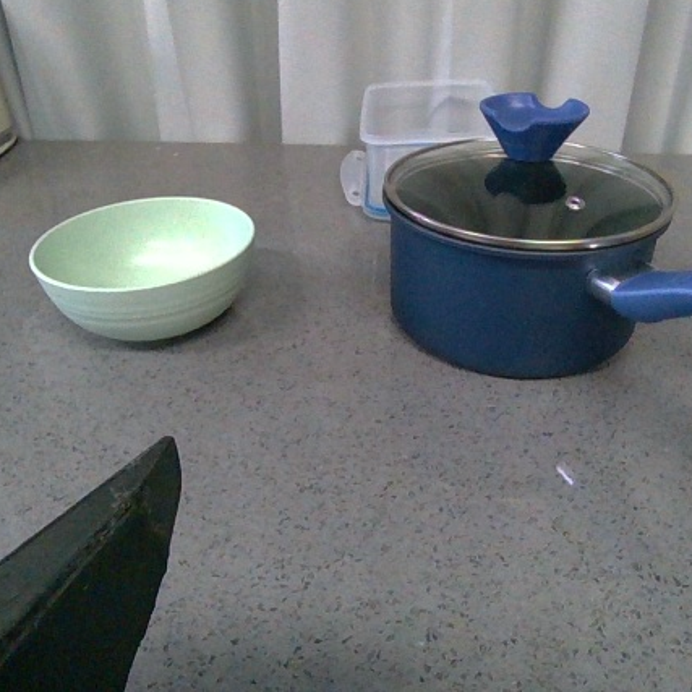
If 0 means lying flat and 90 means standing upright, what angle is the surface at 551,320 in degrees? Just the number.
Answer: 84
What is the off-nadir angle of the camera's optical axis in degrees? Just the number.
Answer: 56
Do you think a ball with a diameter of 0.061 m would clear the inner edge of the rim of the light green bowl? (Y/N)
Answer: Y
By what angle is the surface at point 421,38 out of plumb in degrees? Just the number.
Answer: 2
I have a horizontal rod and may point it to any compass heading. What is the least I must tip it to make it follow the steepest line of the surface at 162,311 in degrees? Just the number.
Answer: 74
